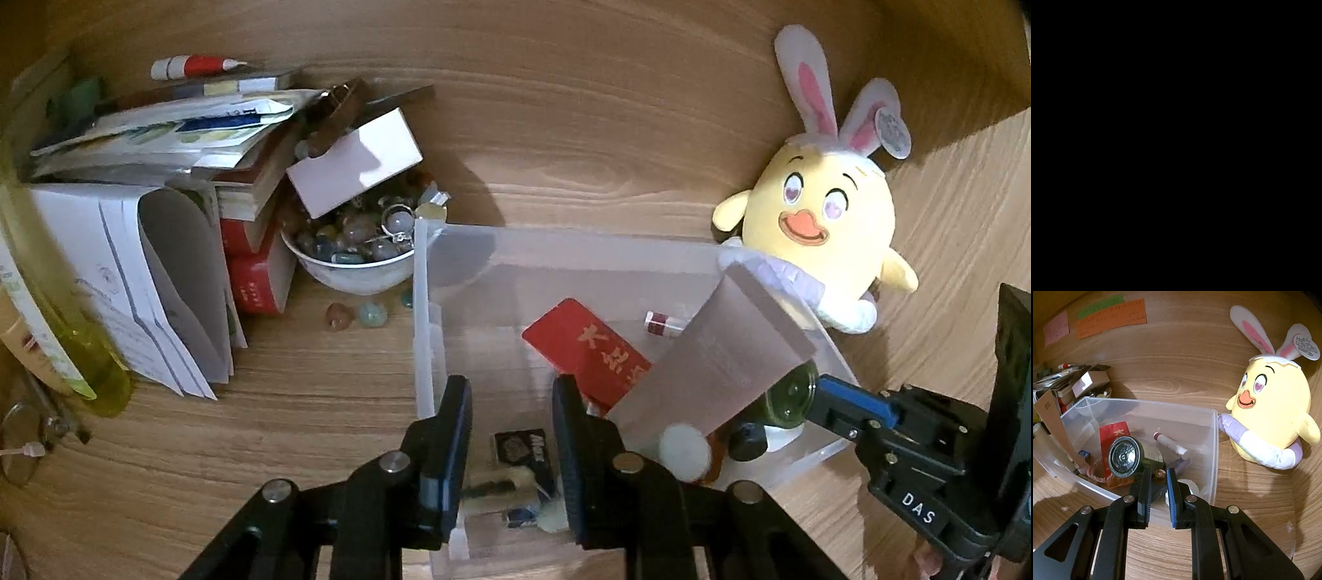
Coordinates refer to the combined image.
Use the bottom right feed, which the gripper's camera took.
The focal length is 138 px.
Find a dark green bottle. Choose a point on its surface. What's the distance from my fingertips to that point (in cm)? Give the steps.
Where the fingertips would meet: pixel (1158, 476), depth ~ 12.9 cm
Dark green bottle: pixel (1128, 456), depth ~ 12.5 cm
Ahead = object depth - fingertip depth = 12.5 - 12.9 = -0.4 cm
Right of the fingertips ~ -2.8 cm
Down from the fingertips ~ -2.0 cm
Total distance = sqrt(ahead**2 + right**2 + down**2) = sqrt((-0.4)**2 + (-2.8)**2 + (-2.0)**2) = 3.5 cm
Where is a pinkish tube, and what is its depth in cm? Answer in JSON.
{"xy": [1055, 422], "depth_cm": 12.8}
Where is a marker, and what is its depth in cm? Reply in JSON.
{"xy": [1171, 444], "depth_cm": 20.7}
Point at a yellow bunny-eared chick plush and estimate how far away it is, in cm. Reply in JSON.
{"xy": [1271, 411], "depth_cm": 12.4}
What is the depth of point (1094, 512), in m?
0.067
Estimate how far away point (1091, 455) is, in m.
0.240
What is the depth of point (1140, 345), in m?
0.252
